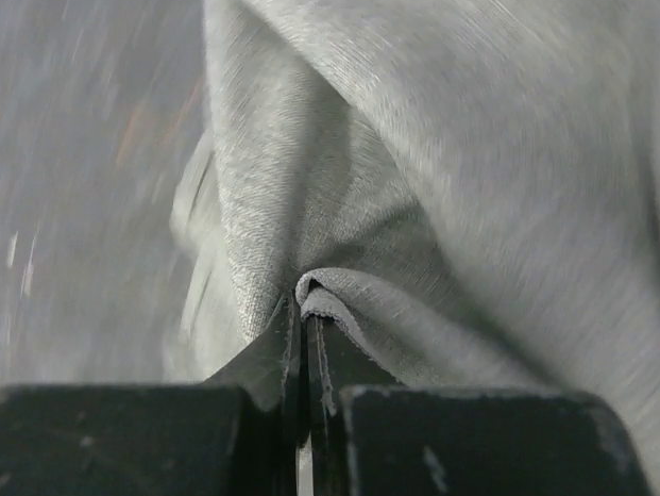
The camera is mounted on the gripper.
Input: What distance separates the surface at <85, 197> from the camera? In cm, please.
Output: 24.7
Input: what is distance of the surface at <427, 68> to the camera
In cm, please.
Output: 14.8
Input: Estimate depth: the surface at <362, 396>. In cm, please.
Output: 3.4
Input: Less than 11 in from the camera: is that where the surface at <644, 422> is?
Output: yep
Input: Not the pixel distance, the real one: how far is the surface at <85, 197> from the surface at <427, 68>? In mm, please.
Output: 196
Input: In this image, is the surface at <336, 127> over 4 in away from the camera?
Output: yep
